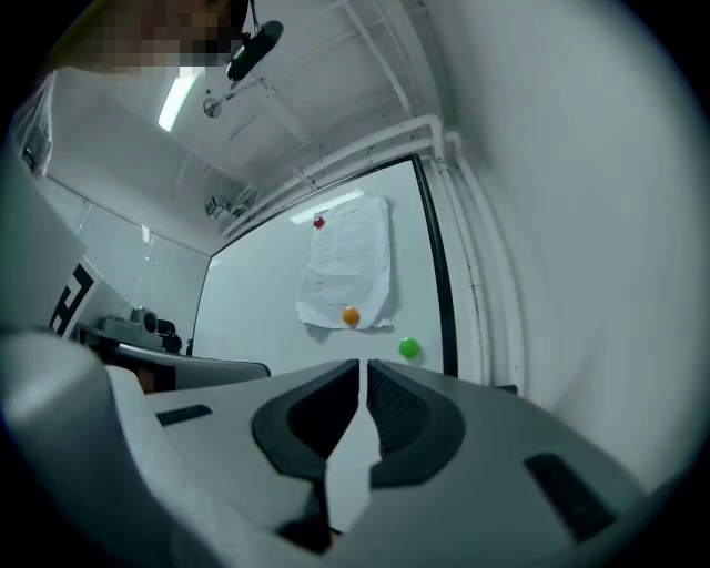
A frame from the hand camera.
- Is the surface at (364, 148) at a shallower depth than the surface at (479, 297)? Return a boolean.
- false
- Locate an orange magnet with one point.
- (350, 316)
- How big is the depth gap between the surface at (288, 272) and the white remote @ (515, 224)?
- not found
